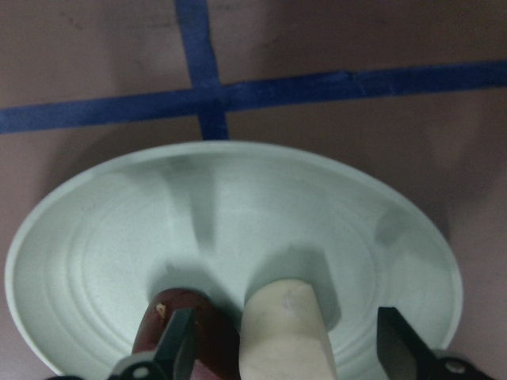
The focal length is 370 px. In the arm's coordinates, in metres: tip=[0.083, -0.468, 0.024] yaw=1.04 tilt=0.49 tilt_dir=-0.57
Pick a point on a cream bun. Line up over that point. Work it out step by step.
Cream bun: at (282, 317)
Where the gripper would land: (283, 322)
Gap right in the image ≈ -0.001 m
Gap up in the image ≈ 0.005 m
Image right, in the arm's axes = (cos(yaw), sin(yaw)) = (cos(1.04), sin(1.04)) = (0.506, 0.862)
Image up, in the arm's axes = (-sin(yaw), cos(yaw)) = (-0.862, 0.506)
Move = gap right × image right + gap up × image up = -0.001 × (0.506, 0.862) + 0.005 × (-0.862, 0.506) = (-0.005, 0.002) m
New position = tip + move = (0.083, -0.468) + (-0.005, 0.002) = (0.078, -0.466) m
Distance to move = √((-0.005)² + 0.002²) = 0.005 m
Lined up already (within 0.02 m)? 0.005 < 0.02, so yes
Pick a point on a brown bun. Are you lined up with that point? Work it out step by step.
Brown bun: at (209, 332)
Where the gripper would land: (283, 322)
Gap right in the image ≈ -0.034 m
Gap up in the image ≈ -0.013 m
Image right, in the arm's axes = (cos(yaw), sin(yaw)) = (cos(1.04), sin(1.04)) = (0.506, 0.862)
Image up, in the arm's axes = (-sin(yaw), cos(yaw)) = (-0.862, 0.506)
Move = gap right × image right + gap up × image up = -0.034 × (0.506, 0.862) + (-0.013) × (-0.862, 0.506) = (-0.006, -0.036) m
New position = tip + move = (0.083, -0.468) + (-0.006, -0.036) = (0.077, -0.504) m
Distance to move = √((-0.006)² + (-0.036)²) = 0.036 m
Lined up (within 0.02 m)? 0.036 ≥ 0.02, so no
